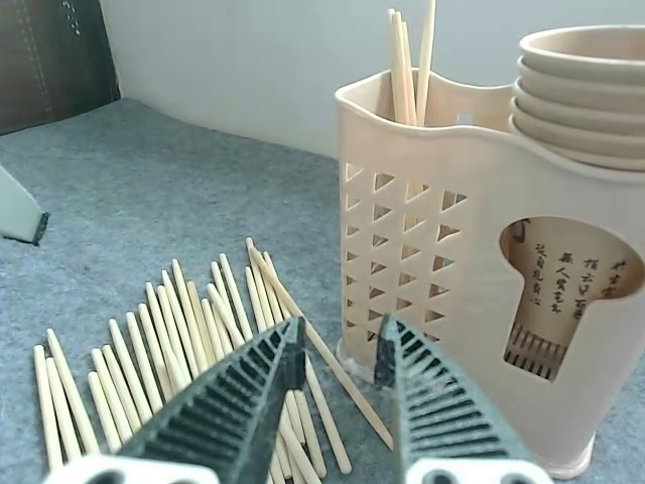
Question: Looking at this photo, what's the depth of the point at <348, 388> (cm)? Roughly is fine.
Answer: ~26cm

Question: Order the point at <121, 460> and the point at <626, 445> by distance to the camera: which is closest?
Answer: the point at <121, 460>

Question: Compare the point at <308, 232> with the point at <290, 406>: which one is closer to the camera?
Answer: the point at <290, 406>

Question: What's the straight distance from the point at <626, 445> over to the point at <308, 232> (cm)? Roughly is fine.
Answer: ~27cm

